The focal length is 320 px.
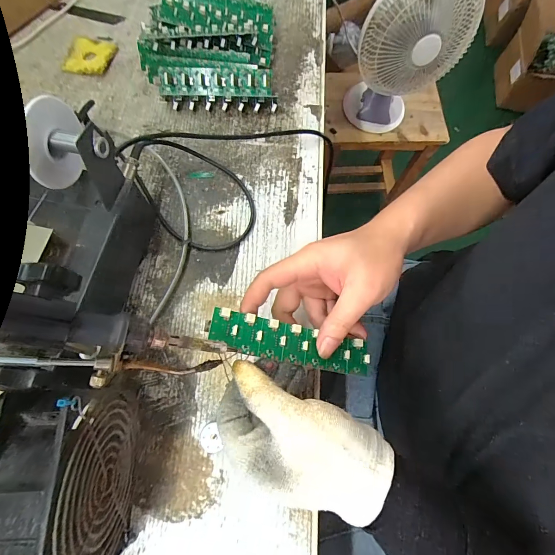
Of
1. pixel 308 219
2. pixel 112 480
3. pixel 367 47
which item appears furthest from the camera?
pixel 367 47

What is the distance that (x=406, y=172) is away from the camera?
933 millimetres

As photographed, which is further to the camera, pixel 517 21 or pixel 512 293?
pixel 517 21

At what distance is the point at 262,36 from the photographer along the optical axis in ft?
1.319

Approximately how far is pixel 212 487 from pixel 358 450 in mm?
148

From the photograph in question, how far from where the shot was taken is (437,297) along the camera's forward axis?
339 millimetres

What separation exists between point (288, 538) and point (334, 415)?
0.136m

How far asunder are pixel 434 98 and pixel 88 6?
759mm

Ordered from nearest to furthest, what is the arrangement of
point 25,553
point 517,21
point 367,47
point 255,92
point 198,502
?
point 25,553 → point 198,502 → point 255,92 → point 367,47 → point 517,21

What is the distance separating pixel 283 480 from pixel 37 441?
0.145 meters

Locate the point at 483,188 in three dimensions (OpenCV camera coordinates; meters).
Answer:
(0.209, -0.091, 0.328)

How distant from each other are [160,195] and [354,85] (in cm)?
67.7

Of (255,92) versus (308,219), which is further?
(255,92)

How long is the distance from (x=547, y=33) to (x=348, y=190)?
897 millimetres

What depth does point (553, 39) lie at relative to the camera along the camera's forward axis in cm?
112.9

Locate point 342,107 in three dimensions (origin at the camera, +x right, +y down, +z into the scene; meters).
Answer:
(0.161, -0.422, 0.798)

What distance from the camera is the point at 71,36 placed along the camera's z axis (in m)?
0.426

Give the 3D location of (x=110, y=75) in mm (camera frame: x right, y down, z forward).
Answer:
(-212, -255, 408)

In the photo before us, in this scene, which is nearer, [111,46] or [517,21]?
[111,46]

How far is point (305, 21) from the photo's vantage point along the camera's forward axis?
0.440 metres

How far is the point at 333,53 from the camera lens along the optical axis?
997 millimetres

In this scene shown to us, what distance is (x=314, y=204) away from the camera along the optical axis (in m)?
0.363

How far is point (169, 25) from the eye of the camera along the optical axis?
0.387 meters
